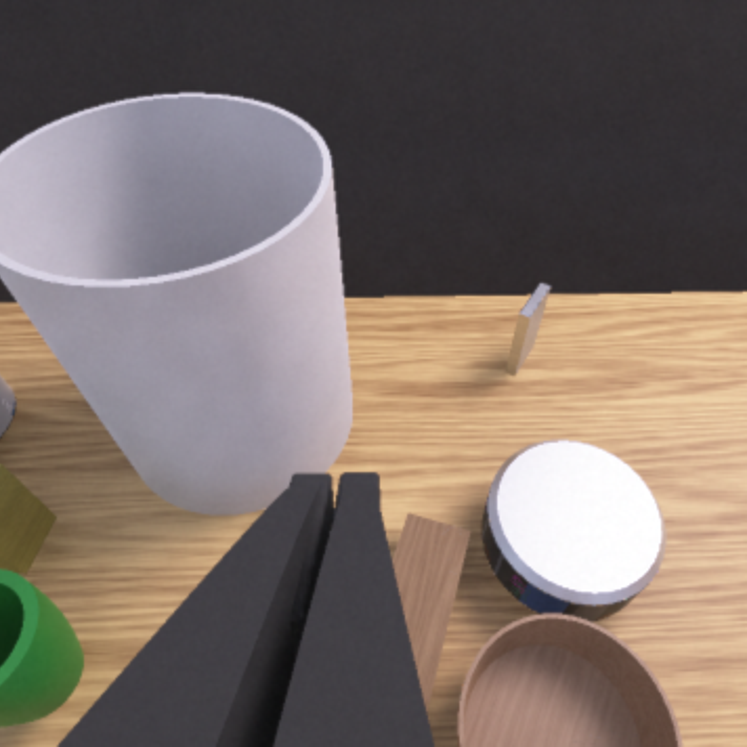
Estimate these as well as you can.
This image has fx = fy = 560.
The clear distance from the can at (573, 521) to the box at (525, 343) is 6.8 centimeters.
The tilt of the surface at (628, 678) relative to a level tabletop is 83 deg.
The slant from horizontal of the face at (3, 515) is 90 deg.
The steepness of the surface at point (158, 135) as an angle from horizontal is 90 deg.
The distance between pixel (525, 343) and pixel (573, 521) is 12.0 centimeters.
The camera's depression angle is 51 deg.
